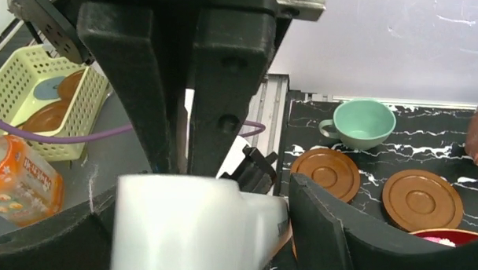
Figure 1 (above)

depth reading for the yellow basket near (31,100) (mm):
744
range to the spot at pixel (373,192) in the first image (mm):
530
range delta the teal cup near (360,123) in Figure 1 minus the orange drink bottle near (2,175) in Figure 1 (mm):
120
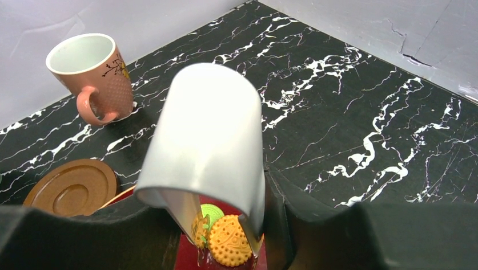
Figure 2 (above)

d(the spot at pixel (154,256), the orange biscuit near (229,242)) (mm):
170
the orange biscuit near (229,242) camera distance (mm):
236
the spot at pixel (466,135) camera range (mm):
326
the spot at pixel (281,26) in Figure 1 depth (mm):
130
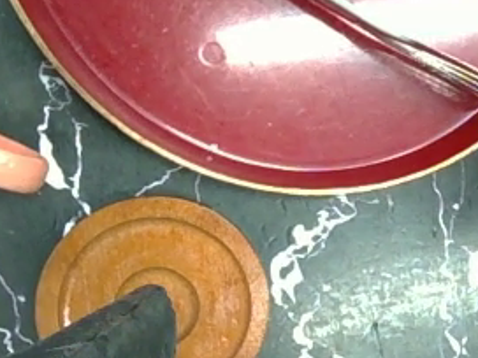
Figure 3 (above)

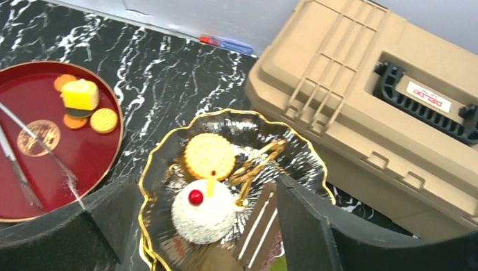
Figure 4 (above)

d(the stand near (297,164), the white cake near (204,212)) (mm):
99
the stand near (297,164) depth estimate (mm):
283
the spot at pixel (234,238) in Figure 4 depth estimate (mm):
256
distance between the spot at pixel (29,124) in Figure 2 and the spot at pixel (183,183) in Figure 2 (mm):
427
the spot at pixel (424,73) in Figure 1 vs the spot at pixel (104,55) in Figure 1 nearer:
spot at pixel (104,55) in Figure 1
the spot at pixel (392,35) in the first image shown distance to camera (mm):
579
